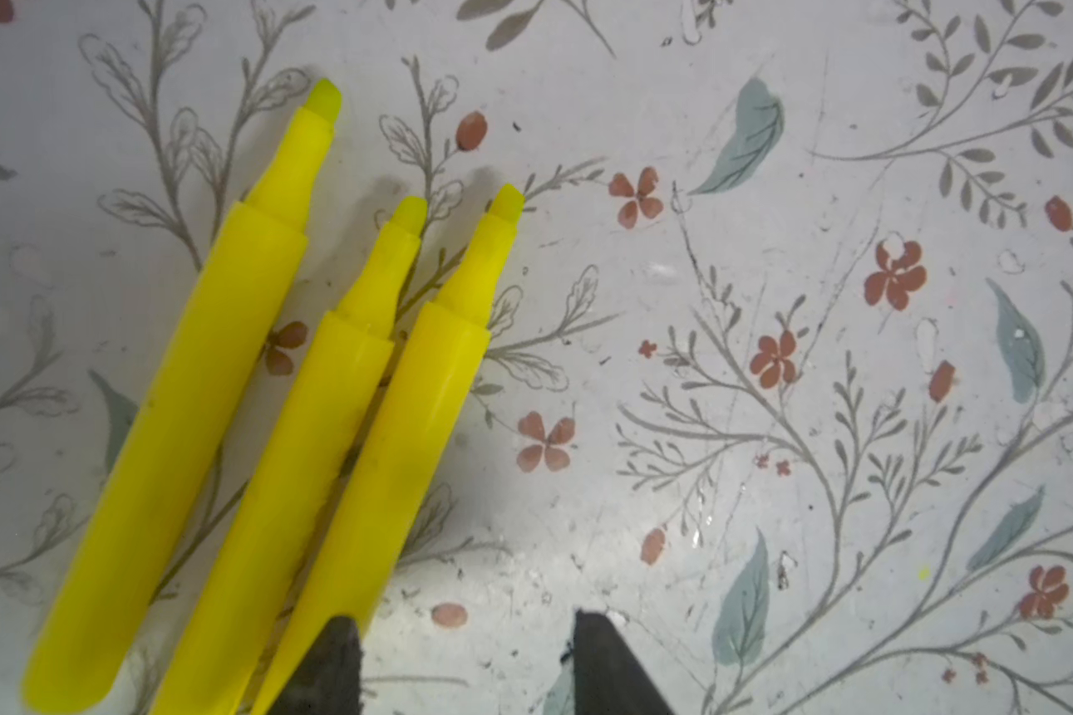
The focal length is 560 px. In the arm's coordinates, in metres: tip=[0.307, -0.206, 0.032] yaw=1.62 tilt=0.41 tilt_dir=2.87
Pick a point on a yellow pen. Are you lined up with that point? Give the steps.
Yellow pen: pixel (251, 266)
Where the gripper would land: (467, 570)
Offset right in the image ≈ -0.039 m
Offset up in the image ≈ 0.060 m
Image right, in the arm's axes = (cos(yaw), sin(yaw)) = (cos(1.62), sin(1.62)) = (-0.049, 0.999)
Image up, in the arm's axes = (-sin(yaw), cos(yaw)) = (-0.999, -0.049)
Move = offset right · image right + offset up · image up = -0.039 · (-0.049, 0.999) + 0.060 · (-0.999, -0.049) = (-0.058, -0.042) m
Goal = tip + move = (0.307, -0.206) + (-0.058, -0.042) = (0.249, -0.248) m
Length of the move = √((-0.058)² + (-0.042)²) = 0.072 m
Lined up (within 0.02 m)? 0.072 ≥ 0.02, so no
